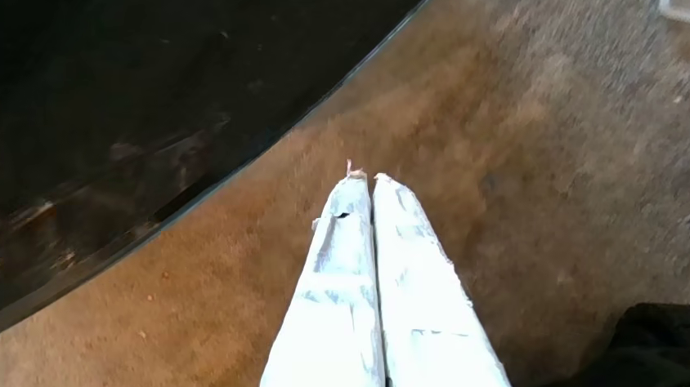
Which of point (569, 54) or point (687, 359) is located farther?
point (569, 54)

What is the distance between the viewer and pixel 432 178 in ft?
1.901

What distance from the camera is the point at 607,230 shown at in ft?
1.921

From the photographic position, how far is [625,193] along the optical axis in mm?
585

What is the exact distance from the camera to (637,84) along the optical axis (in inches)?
22.85

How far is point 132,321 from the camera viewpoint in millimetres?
571

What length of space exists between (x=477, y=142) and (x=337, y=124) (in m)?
0.152

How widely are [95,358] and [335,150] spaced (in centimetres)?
35.4

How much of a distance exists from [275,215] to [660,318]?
1.282 feet

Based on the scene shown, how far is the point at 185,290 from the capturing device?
57.2cm

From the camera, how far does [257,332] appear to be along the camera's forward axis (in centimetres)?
57.6

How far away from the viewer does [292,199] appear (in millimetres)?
575

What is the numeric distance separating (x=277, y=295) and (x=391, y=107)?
0.782 ft

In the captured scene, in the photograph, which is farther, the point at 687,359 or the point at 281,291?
the point at 281,291

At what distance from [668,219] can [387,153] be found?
12.28 inches

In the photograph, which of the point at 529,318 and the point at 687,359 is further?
the point at 529,318

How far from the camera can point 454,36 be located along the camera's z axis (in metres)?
0.575

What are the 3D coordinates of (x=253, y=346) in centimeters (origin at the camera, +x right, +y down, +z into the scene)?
(-10.2, 17.0, 57.6)

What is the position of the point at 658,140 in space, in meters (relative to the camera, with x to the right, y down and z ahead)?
(0.333, -0.055, 0.583)

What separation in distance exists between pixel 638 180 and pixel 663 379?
0.294m

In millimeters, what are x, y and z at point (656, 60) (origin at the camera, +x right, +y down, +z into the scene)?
(326, -139, 580)
